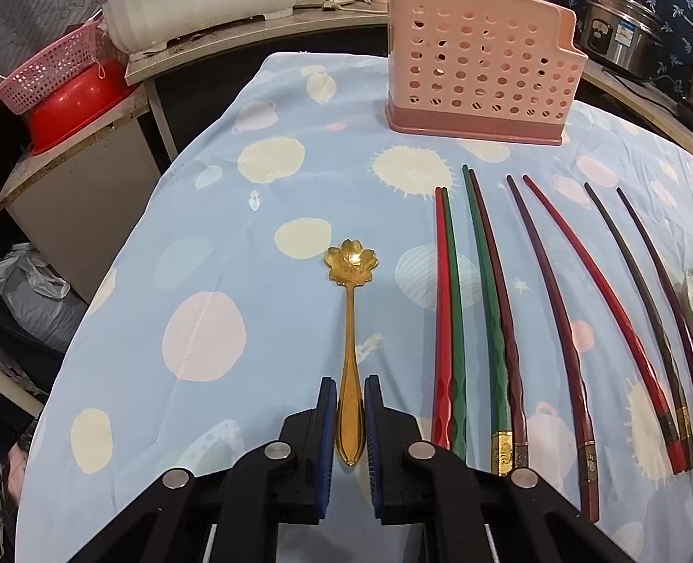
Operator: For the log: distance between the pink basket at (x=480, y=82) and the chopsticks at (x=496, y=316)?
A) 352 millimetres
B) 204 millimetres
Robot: B) 204 millimetres
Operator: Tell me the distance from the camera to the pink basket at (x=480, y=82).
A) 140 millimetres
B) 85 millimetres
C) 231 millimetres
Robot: C) 231 millimetres
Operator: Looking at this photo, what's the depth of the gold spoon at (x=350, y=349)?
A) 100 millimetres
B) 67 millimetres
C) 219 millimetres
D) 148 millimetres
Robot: D) 148 millimetres
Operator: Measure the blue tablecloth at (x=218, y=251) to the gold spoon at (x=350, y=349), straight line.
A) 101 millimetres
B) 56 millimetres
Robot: A) 101 millimetres
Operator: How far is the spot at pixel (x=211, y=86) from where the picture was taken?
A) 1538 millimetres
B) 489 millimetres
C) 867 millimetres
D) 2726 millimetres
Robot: B) 489 millimetres
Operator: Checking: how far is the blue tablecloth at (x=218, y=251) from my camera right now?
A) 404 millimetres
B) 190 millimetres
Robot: B) 190 millimetres
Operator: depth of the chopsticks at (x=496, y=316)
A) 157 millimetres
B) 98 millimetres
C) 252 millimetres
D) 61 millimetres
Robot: A) 157 millimetres
